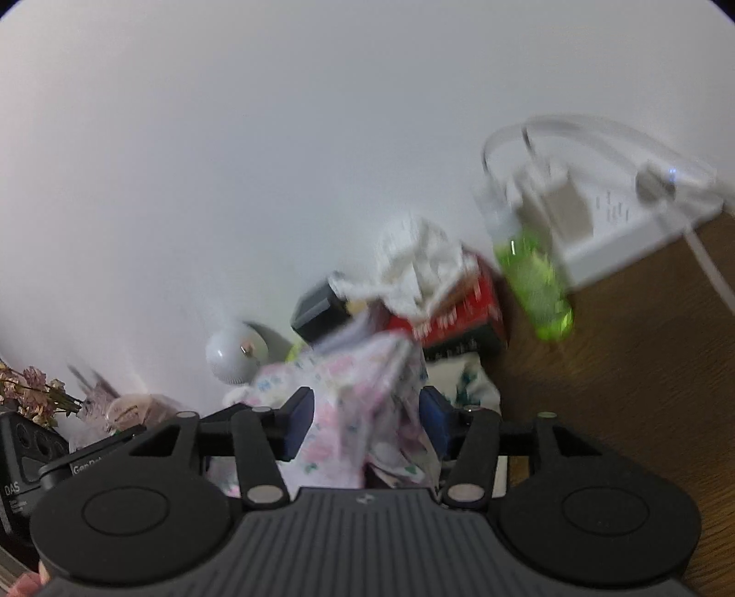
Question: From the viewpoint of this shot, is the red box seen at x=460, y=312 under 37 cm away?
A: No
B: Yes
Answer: B

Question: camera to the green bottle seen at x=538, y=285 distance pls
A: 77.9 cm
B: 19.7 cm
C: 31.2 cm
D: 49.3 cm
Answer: B

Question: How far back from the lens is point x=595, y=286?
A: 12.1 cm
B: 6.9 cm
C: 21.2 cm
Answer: C

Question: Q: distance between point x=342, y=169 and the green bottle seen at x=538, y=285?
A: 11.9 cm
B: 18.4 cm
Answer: B

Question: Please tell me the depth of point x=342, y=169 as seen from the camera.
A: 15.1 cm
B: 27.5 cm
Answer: B

